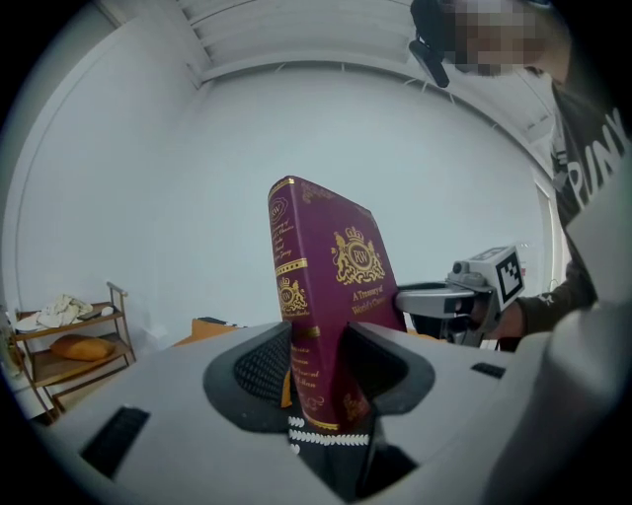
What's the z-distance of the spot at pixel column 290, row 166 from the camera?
I'd say 32.2 in.
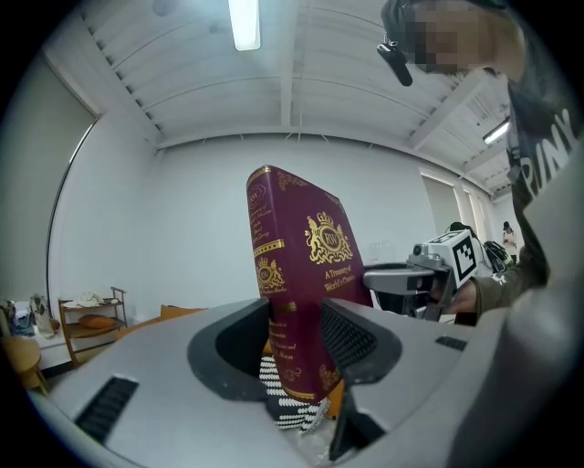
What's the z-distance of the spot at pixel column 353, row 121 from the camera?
I'd say 58.1 in.
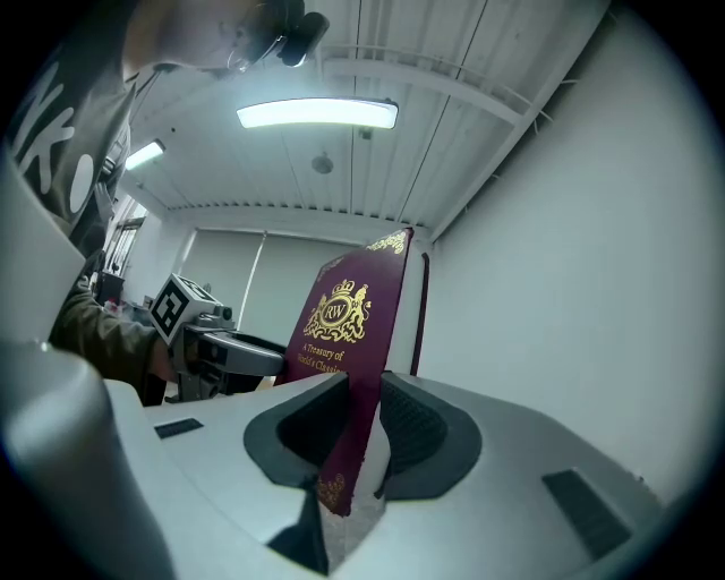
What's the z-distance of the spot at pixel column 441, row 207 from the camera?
I'd say 82.8 in.
